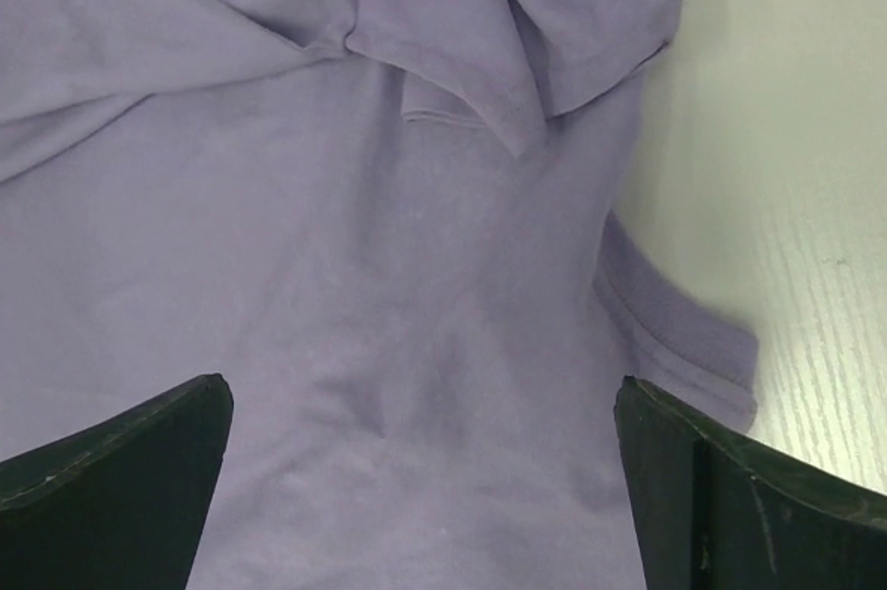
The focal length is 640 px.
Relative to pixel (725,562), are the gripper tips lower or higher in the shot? Higher.
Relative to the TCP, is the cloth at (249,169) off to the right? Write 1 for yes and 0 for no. 0
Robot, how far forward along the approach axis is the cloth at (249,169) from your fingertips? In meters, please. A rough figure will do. 0.15m.
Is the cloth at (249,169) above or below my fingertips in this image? Above.
